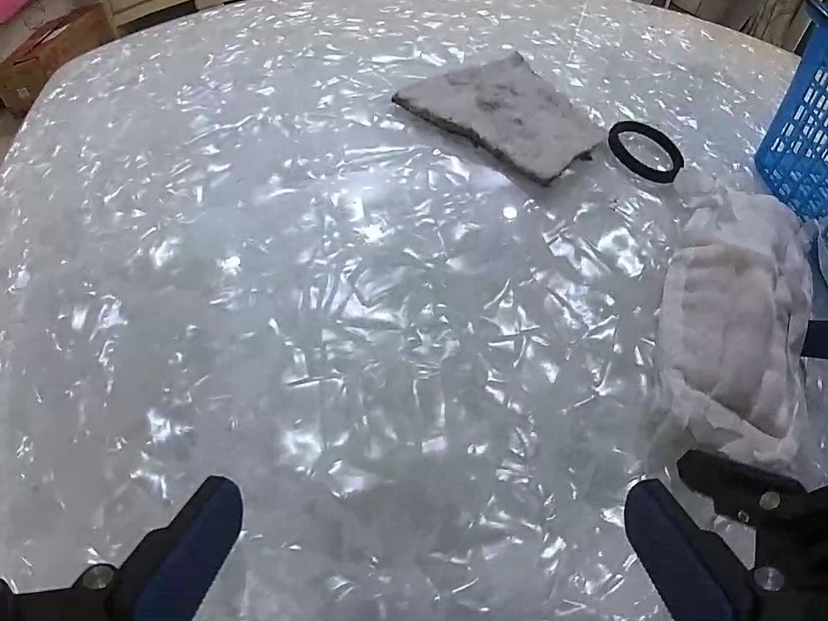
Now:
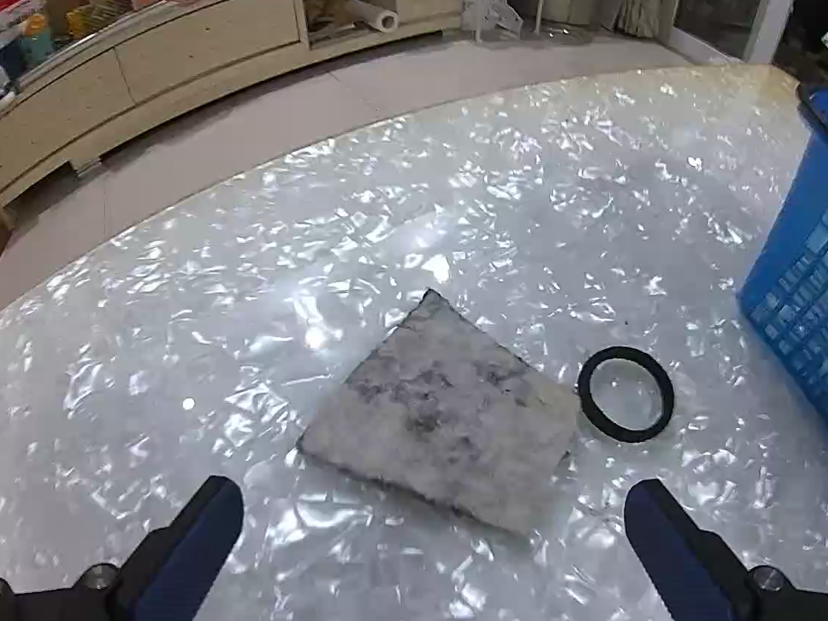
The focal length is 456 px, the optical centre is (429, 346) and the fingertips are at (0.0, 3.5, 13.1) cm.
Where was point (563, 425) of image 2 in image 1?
[593, 137]
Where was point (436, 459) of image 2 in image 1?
[494, 122]
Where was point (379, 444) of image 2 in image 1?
[455, 103]
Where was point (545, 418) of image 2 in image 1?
[580, 128]
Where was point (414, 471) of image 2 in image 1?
[476, 121]
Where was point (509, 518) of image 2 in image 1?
[539, 163]
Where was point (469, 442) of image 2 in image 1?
[521, 122]
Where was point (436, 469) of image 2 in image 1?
[493, 126]
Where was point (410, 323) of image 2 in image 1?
[497, 64]
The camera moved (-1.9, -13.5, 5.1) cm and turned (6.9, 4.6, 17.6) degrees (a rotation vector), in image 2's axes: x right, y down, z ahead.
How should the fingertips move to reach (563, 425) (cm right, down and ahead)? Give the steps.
Match in image 1: (593, 137)
Lens distortion: too large to triangulate
Depth by eye ≈ 17.9 cm
Right of the camera ≈ 5.5 cm
Down from the camera ≈ 3.3 cm
Offset = (right, down, depth) - fingertips = (5.5, 3.3, 17.9) - (0.0, 3.5, 13.1) = (5.5, -0.2, 4.8) cm
If I closed now, would that point be between the fingertips? no
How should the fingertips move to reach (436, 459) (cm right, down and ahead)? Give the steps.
Match in image 1: (494, 122)
Lens distortion: too large to triangulate
Depth by eye ≈ 17.4 cm
Right of the camera = (x - centre x) · depth / focal length = (436 - 429) · 17.4 / 456 = 0.3 cm
Down from the camera = (y - centre y) · depth / focal length = (459 - 346) · 17.4 / 456 = 4.3 cm
Offset = (right, down, depth) - fingertips = (0.3, 4.3, 17.4) - (0.0, 3.5, 13.1) = (0.3, 0.8, 4.3) cm
If I closed now, would that point be between the fingertips? no
